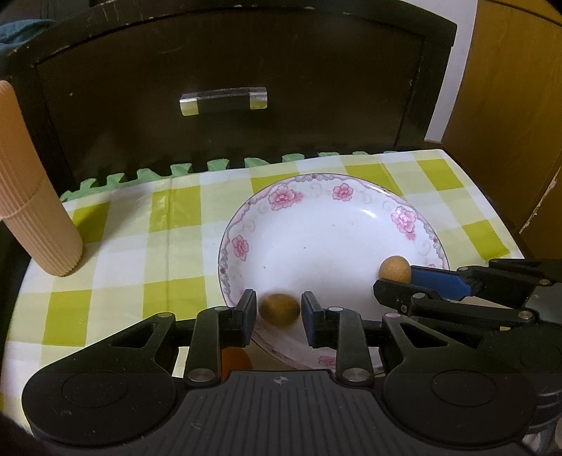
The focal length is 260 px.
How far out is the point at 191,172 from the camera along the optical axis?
30.3 cm

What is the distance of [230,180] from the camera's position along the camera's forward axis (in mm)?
285

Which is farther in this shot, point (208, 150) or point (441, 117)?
point (441, 117)

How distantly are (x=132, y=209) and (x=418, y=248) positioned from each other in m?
0.289

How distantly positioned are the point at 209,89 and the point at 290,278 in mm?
209

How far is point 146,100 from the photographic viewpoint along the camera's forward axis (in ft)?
0.757

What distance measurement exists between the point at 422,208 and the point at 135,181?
341 millimetres

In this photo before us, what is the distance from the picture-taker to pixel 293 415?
0.047 m

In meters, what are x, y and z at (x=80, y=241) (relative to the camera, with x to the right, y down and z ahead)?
(-0.200, 0.005, 0.207)

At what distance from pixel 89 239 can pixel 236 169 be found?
7.33 inches

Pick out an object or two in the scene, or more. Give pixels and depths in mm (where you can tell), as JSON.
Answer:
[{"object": "ribbed peach-coloured cylinder", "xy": [35, 196]}, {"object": "drawer handle", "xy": [223, 100], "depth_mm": 237}, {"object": "small brown round fruit", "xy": [280, 310], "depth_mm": 145}]

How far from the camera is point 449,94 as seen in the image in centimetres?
65.0

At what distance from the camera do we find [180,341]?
9.2 centimetres

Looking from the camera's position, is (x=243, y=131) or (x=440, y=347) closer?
(x=440, y=347)

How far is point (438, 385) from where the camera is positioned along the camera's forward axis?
49mm

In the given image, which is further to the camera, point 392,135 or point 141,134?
point 392,135

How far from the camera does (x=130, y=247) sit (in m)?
0.225

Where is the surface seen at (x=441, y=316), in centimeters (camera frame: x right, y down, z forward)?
(7.6, 3.8, 10.5)
